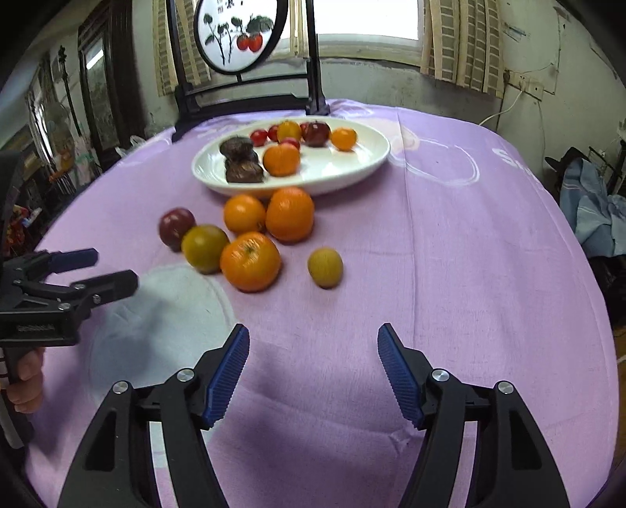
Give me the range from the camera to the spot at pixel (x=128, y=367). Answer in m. Close to 0.130 m.
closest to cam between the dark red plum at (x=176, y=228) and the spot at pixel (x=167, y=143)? Going with the dark red plum at (x=176, y=228).
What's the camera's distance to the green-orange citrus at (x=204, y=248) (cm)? Looks like 16.9 cm.
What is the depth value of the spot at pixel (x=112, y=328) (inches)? Approximately 6.0 in.
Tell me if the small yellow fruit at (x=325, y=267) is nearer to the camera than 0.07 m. No
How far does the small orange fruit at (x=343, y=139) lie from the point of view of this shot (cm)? About 28.7 cm.
